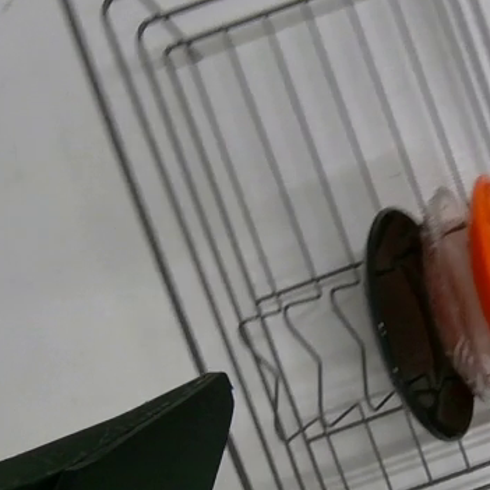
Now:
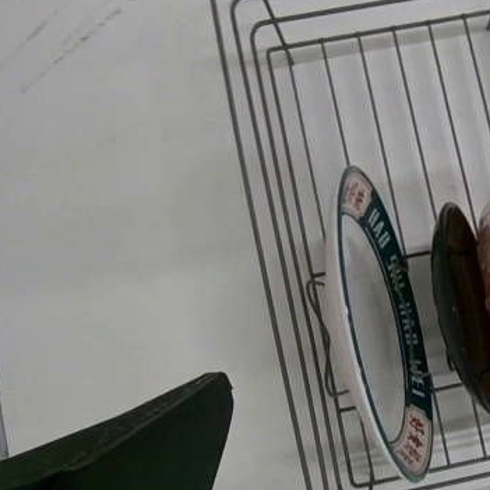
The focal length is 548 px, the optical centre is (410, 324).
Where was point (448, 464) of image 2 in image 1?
[431, 480]
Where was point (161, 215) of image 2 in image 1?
[83, 253]
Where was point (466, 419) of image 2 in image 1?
hidden
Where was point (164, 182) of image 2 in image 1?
[80, 215]
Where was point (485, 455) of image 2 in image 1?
[468, 466]
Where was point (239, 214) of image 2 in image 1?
[166, 239]
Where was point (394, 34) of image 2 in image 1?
[307, 5]
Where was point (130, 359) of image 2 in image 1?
[80, 411]
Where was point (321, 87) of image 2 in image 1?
[234, 81]
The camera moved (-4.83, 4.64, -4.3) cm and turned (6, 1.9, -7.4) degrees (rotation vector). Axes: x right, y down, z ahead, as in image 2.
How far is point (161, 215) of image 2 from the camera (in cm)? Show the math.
In image 1: (83, 253)
Lens distortion: small
Without the rotation = (83, 253) rotated by (-6, -1.9, 7.4) degrees = (70, 267)
Parallax in x = 70 - 161 = -91 px
Pixels from centre = 70 - 410 = -340 px
Depth = (focal length * move right - pixels from centre * move ahead) / parallax = (548 * (-4.83) - (-340) * (-4.3)) / (-91) = (-2646.84 - 1462) / (-91) = -4108.84 / (-91) = 45.2 cm
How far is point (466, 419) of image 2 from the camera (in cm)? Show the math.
In image 1: hidden, so can't triangulate
Depth ≈ 45.1 cm
